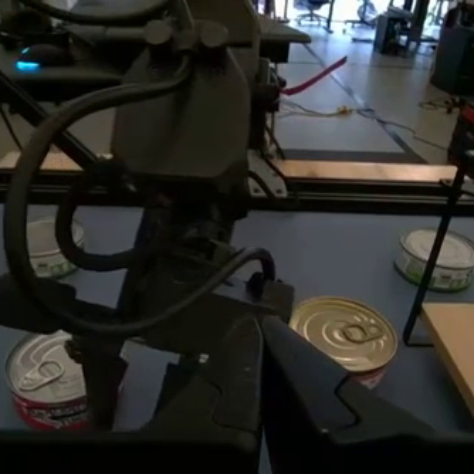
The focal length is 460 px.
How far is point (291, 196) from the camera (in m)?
0.641
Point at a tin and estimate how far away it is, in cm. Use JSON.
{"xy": [339, 324], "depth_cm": 38.4}
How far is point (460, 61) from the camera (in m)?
4.223
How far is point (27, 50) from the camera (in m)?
1.155
